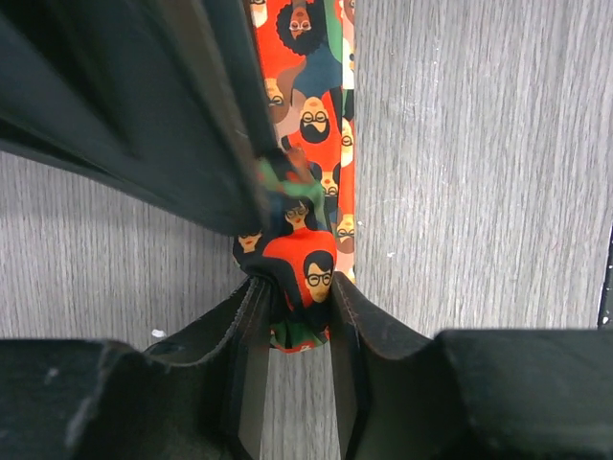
Would a 10 cm advance of the TCP along its approach vector fall short of the fabric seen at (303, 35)?

No

Gripper pointing at the fabric with under 5.1 cm of offset from its axis?

No

